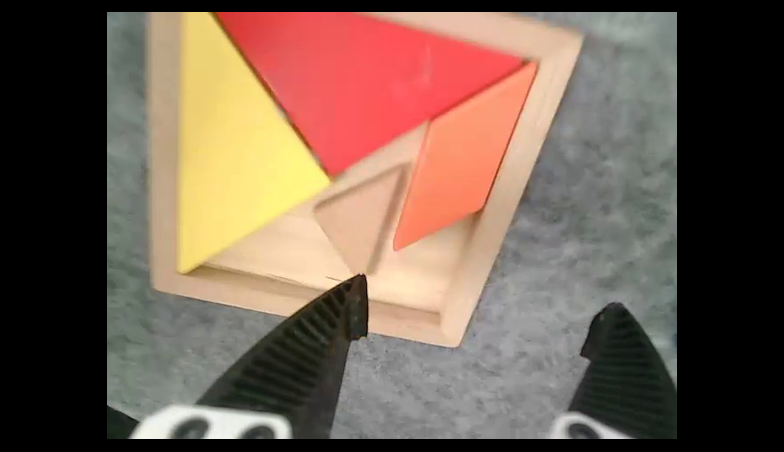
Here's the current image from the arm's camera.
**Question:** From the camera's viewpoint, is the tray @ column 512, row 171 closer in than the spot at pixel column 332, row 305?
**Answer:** No

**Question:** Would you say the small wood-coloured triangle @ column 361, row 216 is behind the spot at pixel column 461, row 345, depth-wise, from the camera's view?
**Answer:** No

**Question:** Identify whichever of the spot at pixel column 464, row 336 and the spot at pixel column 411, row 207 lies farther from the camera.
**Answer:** spot at pixel column 464, row 336

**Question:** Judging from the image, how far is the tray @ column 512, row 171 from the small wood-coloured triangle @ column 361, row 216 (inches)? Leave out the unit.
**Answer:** 2.2

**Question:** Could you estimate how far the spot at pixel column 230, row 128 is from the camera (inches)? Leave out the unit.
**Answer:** 4.9

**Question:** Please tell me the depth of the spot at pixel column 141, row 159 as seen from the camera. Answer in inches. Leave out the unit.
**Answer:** 5.5

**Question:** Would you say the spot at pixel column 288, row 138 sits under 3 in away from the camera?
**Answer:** No

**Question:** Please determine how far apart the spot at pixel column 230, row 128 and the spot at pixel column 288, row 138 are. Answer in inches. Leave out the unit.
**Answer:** 0.7

